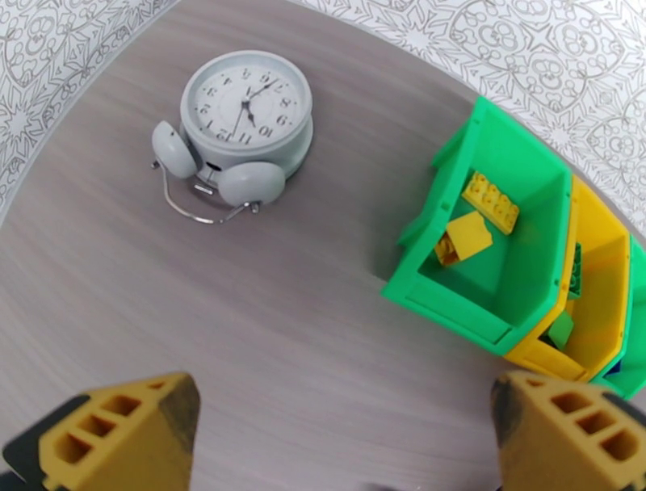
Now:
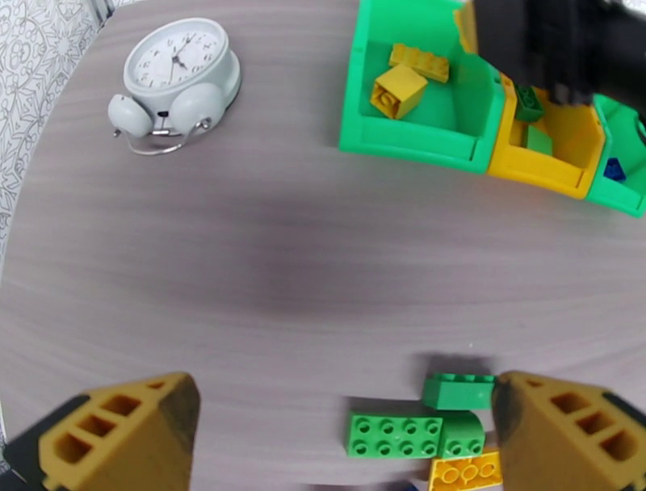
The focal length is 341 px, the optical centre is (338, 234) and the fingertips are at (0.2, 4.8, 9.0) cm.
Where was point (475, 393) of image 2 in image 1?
out of view
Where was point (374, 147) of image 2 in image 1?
[415, 307]
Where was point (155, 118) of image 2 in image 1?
[202, 165]
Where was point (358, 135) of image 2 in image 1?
[406, 291]
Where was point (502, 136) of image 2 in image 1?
[534, 333]
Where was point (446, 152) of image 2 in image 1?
[477, 330]
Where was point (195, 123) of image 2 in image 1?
[244, 203]
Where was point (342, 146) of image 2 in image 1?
[386, 294]
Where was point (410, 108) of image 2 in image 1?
[463, 257]
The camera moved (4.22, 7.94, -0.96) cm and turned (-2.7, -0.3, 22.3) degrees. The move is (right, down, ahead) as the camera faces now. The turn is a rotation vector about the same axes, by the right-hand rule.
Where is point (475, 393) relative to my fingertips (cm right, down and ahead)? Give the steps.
Match in image 1: out of view, so can't triangulate
Estimated depth ~ 19.5 cm
Right of the camera ~ 9.2 cm
Down from the camera ~ 10.8 cm
Offset = (right, down, depth) - fingertips = (9.2, 10.8, 19.5) - (0.2, 4.8, 9.0) = (9.0, 6.0, 10.5) cm
Between the fingers? no
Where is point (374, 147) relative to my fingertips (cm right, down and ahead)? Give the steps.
Match in image 1: (415, 307)
Lens distortion: small
Corrected for the turn = (415, 307) rotated by (2.7, 0.3, -22.3) degrees = (435, 256)
Shift in y = 256 - 147 = 109 px
Pixels from centre = 256 - 234 = 22 px
Depth = (focal length * move down - pixels from centre * move ahead) / shift = (341 * 7.94 - 22 * (-0.96)) / 109 = (2707.54 - (-21.12)) / 109 = 2728.66 / 109 = 25.0 cm
Right of the camera = (x - centre x) * depth / focal length = (374 - 338) * 25.0 / 341 = 2.6 cm
Down from the camera = (y - centre y) * depth / focal length = (147 - 234) * 25.0 / 341 = -6.4 cm
Offset = (right, down, depth) - fingertips = (2.6, -6.4, 25.0) - (0.2, 4.8, 9.0) = (2.4, -11.2, 16.0) cm
Between the fingers? no
